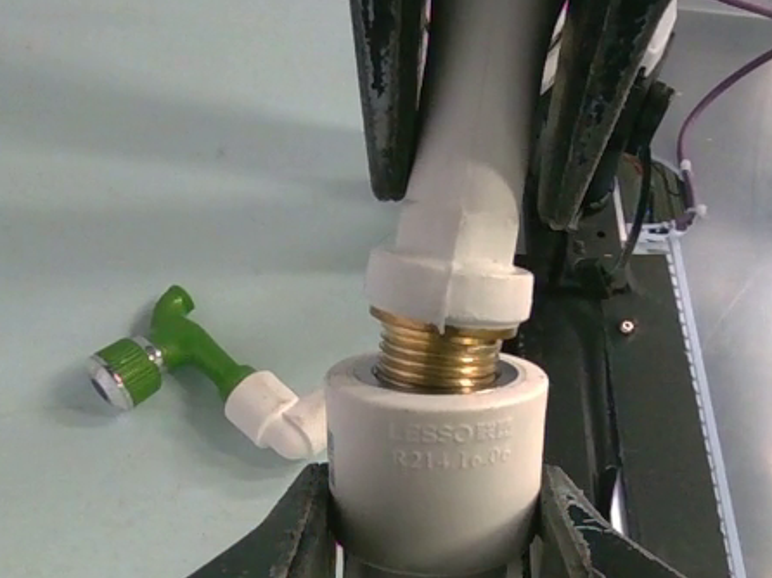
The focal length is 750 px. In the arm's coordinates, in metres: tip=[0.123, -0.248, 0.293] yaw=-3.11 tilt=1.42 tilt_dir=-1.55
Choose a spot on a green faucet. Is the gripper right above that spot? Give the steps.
Green faucet: at (132, 362)
Where the gripper would land: (445, 477)
Offset right in the picture ≈ -0.167 m
Offset up in the picture ≈ 0.175 m
Picture right, in the arm's axes = (cos(yaw), sin(yaw)) = (cos(-3.11), sin(-3.11)) = (-1.000, -0.032)
Picture up, in the arm's axes = (-sin(yaw), cos(yaw)) = (0.032, -1.000)
Move = offset right × picture right + offset up × picture up = -0.167 × (-1.000, -0.032) + 0.175 × (0.032, -1.000) = (0.173, -0.170) m
Target = tip + move = (0.123, -0.248) + (0.173, -0.170) = (0.296, -0.418) m
Length of the move = √(0.173² + (-0.170)²) = 0.243 m
Lined up (within 0.02 m)? 0.243 ≥ 0.02, so no
